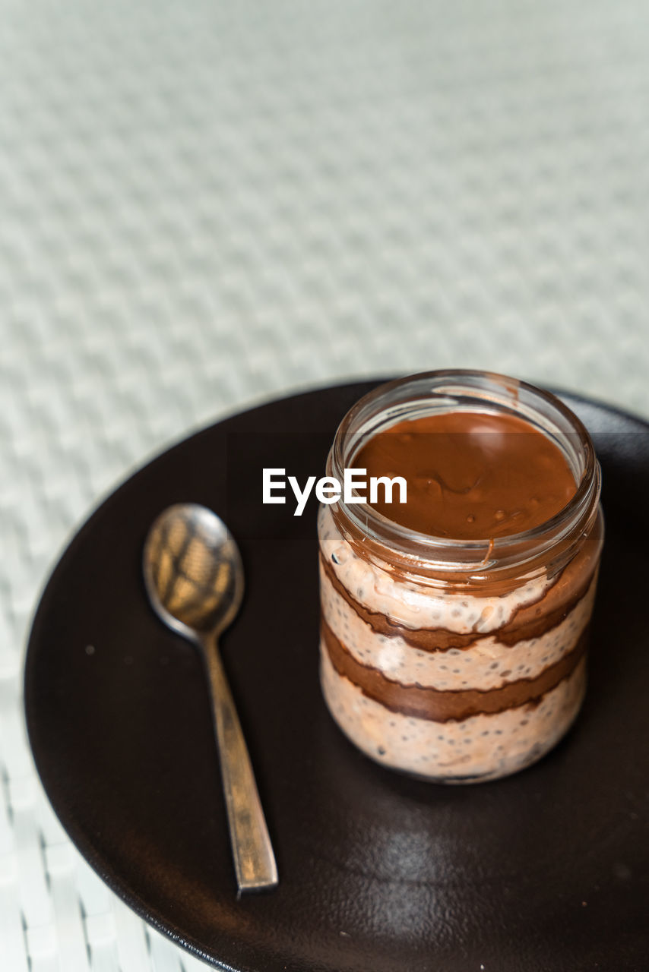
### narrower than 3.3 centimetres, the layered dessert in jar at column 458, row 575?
No.

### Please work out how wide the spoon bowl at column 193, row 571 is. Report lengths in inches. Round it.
About 1 inch.

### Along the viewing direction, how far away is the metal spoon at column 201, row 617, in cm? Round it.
About 43 centimetres.

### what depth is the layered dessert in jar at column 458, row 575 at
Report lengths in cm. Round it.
About 36 centimetres.

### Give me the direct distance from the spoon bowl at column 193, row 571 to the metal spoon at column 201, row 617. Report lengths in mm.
About 16 millimetres.

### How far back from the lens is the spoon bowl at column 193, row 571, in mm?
About 440 millimetres.

